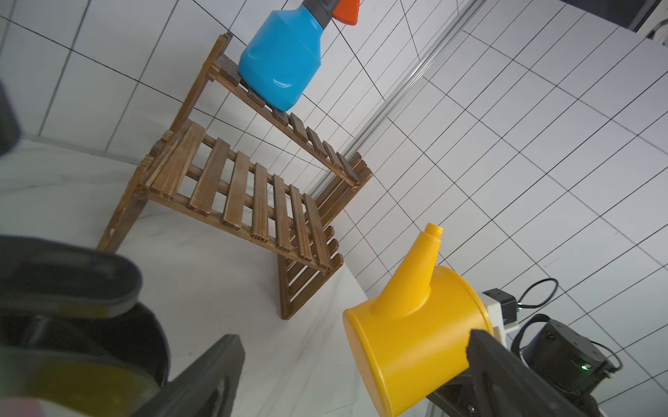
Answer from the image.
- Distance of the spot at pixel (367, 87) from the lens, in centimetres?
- Maybe 70.3 centimetres.
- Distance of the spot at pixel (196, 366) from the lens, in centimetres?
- Somewhere near 7.8 centimetres.
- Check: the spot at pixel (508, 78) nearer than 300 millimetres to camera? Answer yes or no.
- no
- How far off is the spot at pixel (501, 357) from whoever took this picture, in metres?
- Close to 0.070 metres.
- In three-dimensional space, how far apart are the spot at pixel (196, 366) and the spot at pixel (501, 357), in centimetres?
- Approximately 9.7 centimetres.
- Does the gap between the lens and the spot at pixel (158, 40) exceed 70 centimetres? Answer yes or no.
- no
